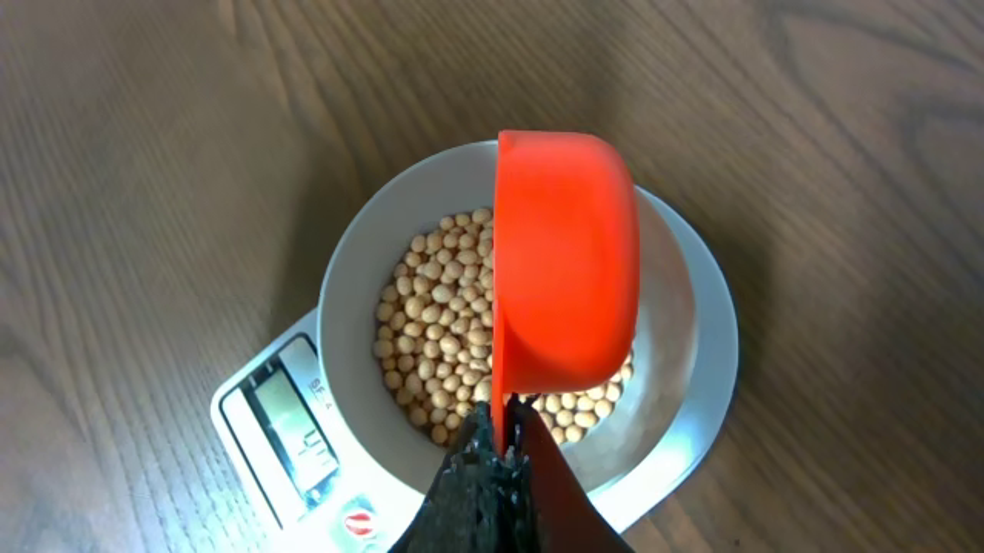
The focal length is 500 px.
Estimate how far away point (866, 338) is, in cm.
21.8
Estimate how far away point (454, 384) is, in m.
0.181
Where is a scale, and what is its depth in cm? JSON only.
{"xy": [329, 509], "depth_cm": 20.9}
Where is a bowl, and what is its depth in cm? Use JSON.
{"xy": [446, 186], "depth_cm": 18.2}
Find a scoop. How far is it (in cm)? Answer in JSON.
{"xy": [565, 261], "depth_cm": 9.0}
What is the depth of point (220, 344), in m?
0.255
